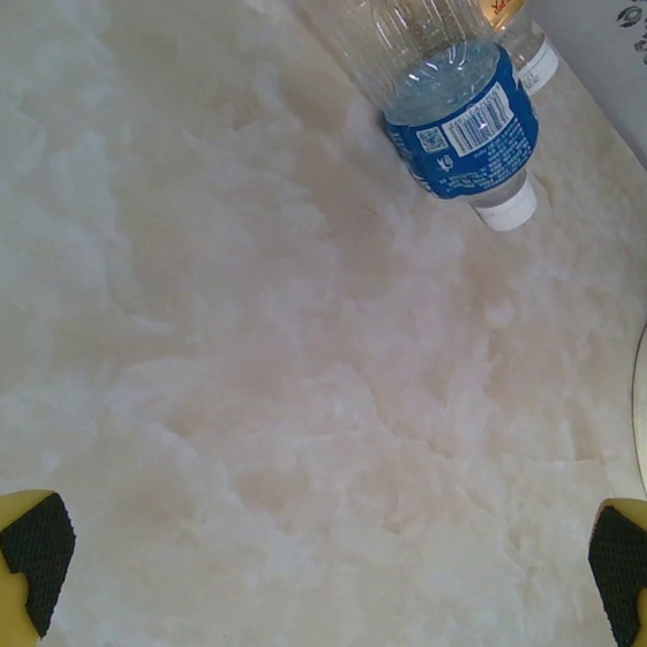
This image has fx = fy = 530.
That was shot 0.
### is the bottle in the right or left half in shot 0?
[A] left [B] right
[B]

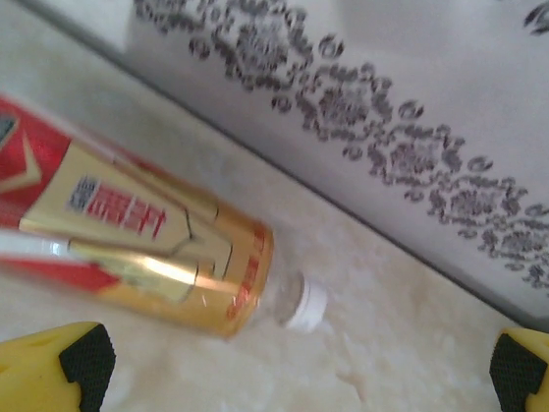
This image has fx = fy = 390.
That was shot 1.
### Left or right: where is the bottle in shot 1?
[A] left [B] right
[A]

